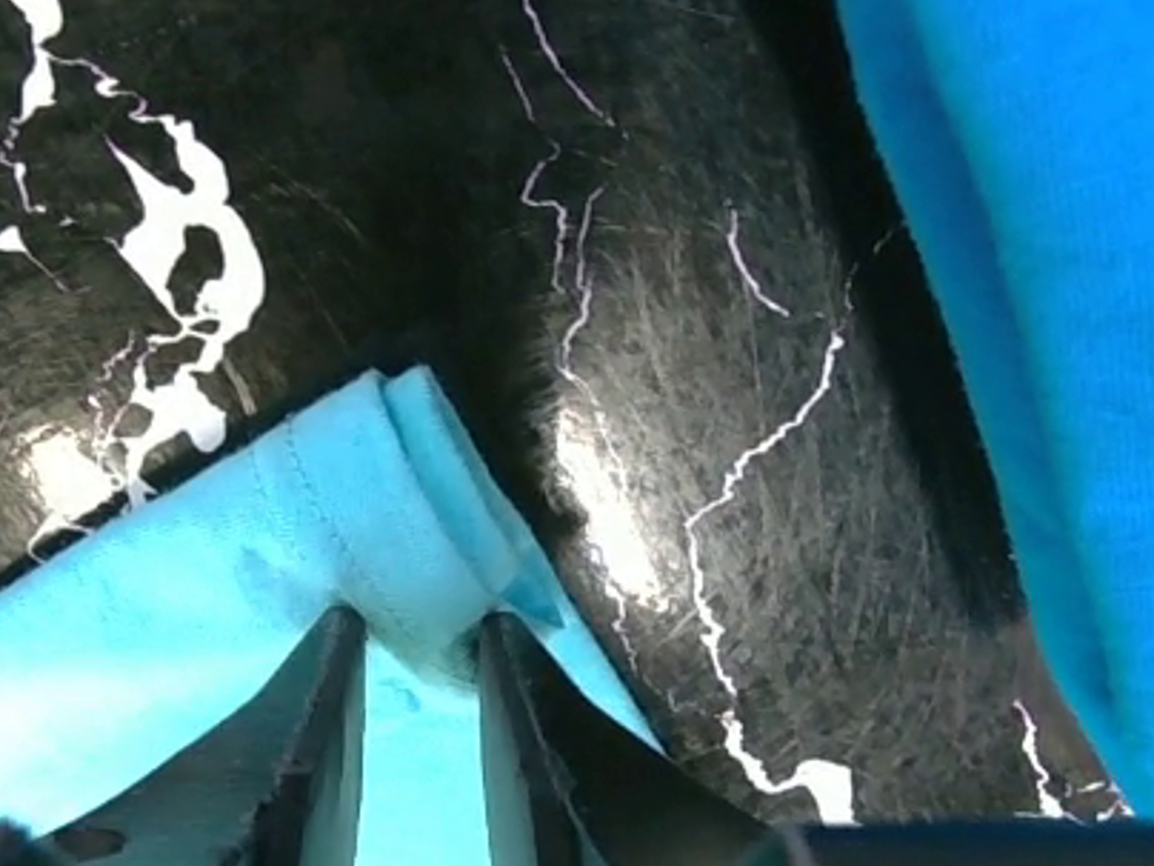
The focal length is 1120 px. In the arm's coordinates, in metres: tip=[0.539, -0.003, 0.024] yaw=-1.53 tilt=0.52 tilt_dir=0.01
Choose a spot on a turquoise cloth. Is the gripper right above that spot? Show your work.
Turquoise cloth: pixel (29, 710)
Where the gripper would land: (418, 629)
Offset right in the image ~ -0.056 m
Offset up in the image ~ -0.014 m
Image right, in the arm's axes = (cos(yaw), sin(yaw)) = (cos(-1.53), sin(-1.53)) = (0.041, -0.999)
Image up, in the arm's axes = (-sin(yaw), cos(yaw)) = (0.999, 0.041)
Move = offset right * image right + offset up * image up = -0.056 * (0.041, -0.999) + (-0.014) * (0.999, 0.041) = (-0.016, 0.055) m
New position = tip + move = (0.539, -0.003) + (-0.016, 0.055) = (0.523, 0.052) m
Length of the move = sqrt((-0.016)**2 + 0.055**2) = 0.057 m
Lined up (within 0.02 m)? 0.057 >= 0.02, so no
